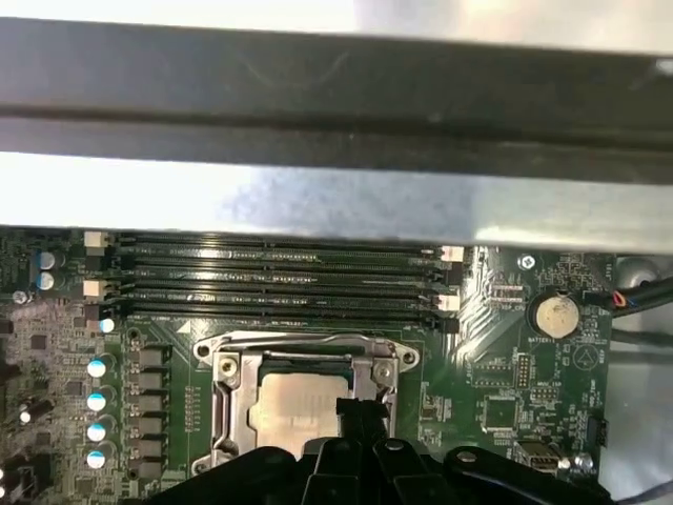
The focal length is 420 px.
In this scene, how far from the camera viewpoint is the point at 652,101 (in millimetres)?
39

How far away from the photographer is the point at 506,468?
0.103 meters

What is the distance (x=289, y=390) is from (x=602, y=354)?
0.492ft

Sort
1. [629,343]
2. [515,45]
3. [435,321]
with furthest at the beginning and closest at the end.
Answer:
[629,343] > [435,321] > [515,45]

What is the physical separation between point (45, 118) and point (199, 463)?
19.3 centimetres

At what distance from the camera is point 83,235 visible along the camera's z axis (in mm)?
187

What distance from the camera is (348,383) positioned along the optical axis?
18.8 centimetres

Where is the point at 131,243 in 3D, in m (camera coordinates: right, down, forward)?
(-0.091, -0.006, 0.185)

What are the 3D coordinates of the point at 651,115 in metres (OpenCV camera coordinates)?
(0.030, -0.014, 0.039)

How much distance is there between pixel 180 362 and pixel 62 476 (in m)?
0.078

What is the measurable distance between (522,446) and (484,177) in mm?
199

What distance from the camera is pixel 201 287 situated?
7.46 inches

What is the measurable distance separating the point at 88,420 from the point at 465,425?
0.583 feet

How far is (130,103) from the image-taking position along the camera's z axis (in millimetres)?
38

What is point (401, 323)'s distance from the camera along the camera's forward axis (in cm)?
19.3

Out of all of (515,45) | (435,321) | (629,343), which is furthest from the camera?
(629,343)

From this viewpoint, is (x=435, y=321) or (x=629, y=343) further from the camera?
(x=629, y=343)

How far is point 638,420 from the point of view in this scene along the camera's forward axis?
8.50 inches

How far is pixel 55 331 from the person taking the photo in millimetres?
190

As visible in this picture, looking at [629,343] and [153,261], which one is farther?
[629,343]

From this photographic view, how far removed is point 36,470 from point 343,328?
0.156 metres

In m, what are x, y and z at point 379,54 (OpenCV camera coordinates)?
(0.004, -0.019, 0.038)

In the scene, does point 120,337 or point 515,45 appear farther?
point 120,337
